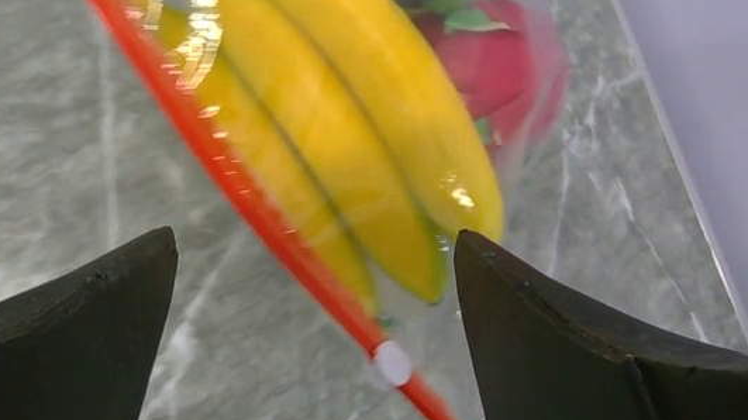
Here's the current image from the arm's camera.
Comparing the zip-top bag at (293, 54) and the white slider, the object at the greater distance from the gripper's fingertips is the zip-top bag.
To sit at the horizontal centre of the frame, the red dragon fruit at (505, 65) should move left.
